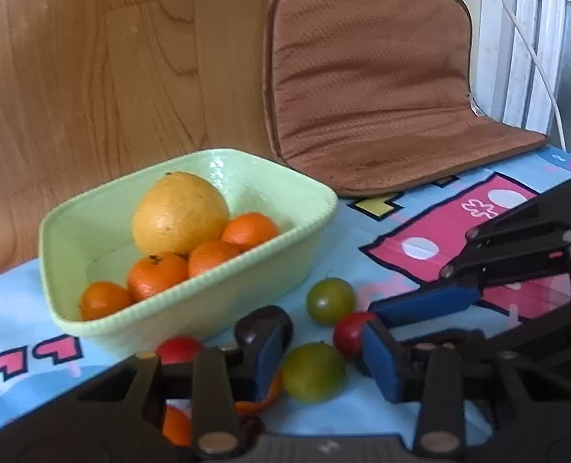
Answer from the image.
Input: how far away is pixel (x=254, y=288) from the camera in this shot
1) 58 centimeters 2) 33 centimeters 3) 19 centimeters
Output: 3)
Input: Give me the depth of pixel (x=93, y=396).
1) 16 centimeters 2) 33 centimeters 3) 8 centimeters 4) 4 centimeters
Output: 3)
Input: For this image, is the camera closer to pixel (x=109, y=238) or not, when compared with pixel (x=532, y=277)?
1) No 2) Yes
Output: 1)
